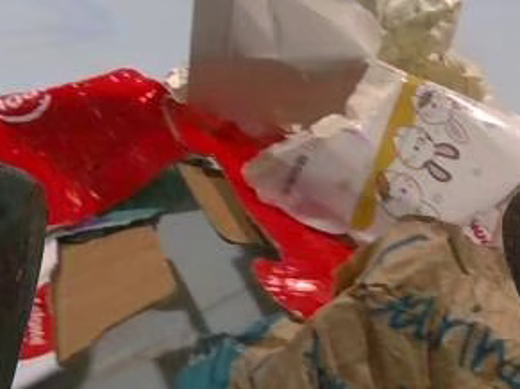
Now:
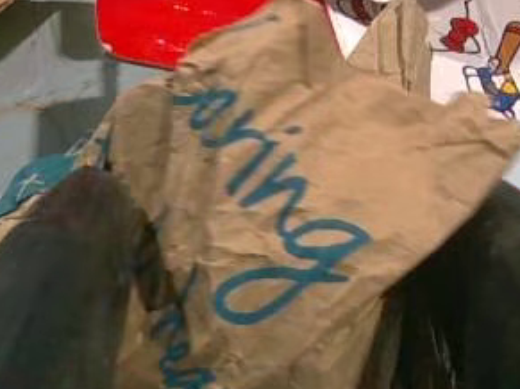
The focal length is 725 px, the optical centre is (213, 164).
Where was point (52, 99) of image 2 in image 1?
[162, 348]
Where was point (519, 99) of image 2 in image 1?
hidden
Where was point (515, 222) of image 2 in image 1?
on the gripper
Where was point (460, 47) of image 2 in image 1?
hidden
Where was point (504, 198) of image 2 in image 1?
on the gripper
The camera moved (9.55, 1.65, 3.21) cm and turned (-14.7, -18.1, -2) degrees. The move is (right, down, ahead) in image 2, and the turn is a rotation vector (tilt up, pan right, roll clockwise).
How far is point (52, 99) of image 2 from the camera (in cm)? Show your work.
Match in image 1: (162, 348)
Lens distortion: small
Corrected for the turn = (162, 348) rotated by (14.7, 18.1, 2) degrees = (391, 161)
Shift in x = 391 − 52 = 339 px
Pixels from centre = 391 − 213 = 178 px
Depth = (focal length × move right − pixels from centre × move ahead) / shift = (725 × 9.55 − 178 × 3.21) / 339 = (6923.75 − 571.38) / 339 = 6352.37 / 339 = 18.7 cm
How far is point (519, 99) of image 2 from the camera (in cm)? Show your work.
Match in image 1: hidden, so can't triangulate
Depth by eye ≈ 16.7 cm
